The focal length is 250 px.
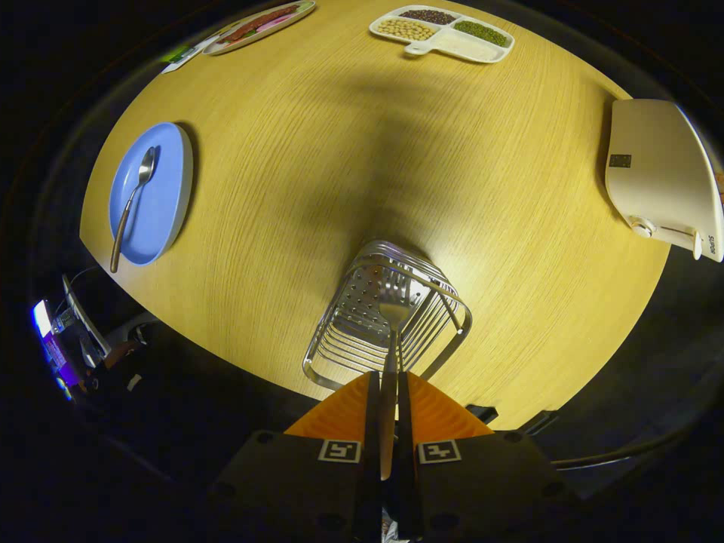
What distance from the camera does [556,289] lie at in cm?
20.3

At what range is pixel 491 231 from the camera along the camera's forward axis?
198mm

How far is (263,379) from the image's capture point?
0.976 feet

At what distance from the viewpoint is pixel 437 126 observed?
7.00 inches

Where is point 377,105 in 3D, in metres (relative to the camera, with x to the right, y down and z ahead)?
(0.007, -0.176, 0.178)

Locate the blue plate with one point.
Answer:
(169, 203)

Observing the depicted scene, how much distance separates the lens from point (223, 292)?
25.9cm

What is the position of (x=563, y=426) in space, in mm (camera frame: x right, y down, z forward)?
(421, 387, 287)

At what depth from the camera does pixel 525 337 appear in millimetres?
225

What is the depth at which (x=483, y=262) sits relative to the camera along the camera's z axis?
208mm

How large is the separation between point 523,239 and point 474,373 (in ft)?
0.605

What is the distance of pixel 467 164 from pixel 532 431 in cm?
52.8

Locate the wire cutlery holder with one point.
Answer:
(388, 320)

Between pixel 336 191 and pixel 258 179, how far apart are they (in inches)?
3.31

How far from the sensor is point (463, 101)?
0.164 meters

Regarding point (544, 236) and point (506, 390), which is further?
point (506, 390)

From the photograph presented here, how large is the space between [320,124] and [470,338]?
289 mm

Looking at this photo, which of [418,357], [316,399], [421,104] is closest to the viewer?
[421,104]

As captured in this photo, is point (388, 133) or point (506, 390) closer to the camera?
point (388, 133)
